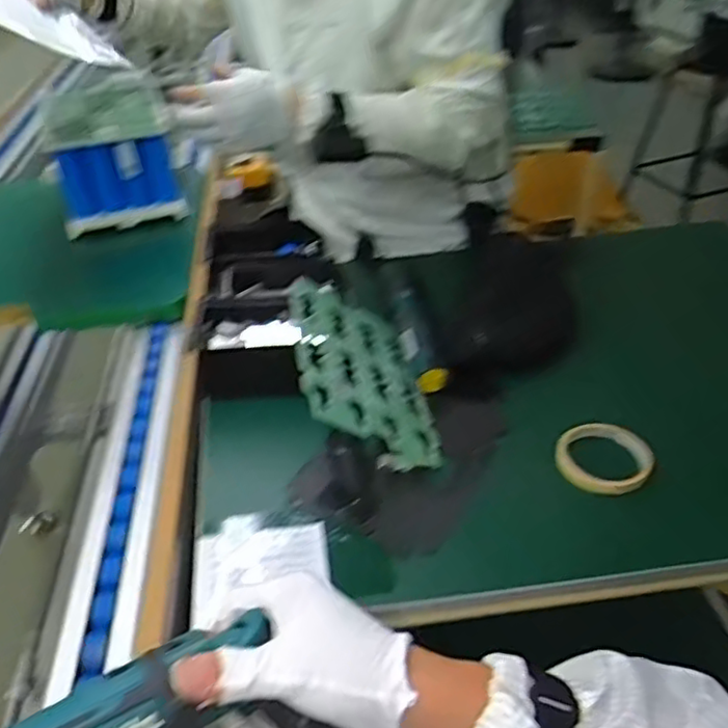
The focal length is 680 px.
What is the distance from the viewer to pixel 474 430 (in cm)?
79.1

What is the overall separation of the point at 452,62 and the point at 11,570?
156.6cm

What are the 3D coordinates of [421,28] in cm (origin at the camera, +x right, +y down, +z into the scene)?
(7.1, -42.2, 88.0)

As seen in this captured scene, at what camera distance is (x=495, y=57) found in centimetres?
86.6

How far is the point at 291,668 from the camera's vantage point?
0.332 metres

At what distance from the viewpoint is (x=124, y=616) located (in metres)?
0.551

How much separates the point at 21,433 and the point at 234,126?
86.7 cm

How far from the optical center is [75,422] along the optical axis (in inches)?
57.17

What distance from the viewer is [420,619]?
583mm

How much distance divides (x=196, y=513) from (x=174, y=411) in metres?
0.130

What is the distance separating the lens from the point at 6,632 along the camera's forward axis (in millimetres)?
1626

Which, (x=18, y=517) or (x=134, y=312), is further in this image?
(x=18, y=517)

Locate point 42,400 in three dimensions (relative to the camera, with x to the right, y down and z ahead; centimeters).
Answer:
(-72.8, 8.3, 152.2)

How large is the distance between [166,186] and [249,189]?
29.5 centimetres

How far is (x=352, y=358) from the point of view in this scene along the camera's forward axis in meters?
0.761

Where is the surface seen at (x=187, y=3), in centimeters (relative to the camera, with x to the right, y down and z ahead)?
(-28.5, -58.0, 111.8)

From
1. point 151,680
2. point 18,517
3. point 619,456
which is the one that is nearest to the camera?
point 151,680

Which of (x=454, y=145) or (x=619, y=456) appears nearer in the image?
(x=619, y=456)

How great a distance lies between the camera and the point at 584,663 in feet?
1.317

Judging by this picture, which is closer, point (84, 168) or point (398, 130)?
point (398, 130)

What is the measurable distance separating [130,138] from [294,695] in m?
0.926

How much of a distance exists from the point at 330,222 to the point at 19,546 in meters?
1.225

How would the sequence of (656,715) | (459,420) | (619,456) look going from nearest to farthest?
(656,715), (619,456), (459,420)
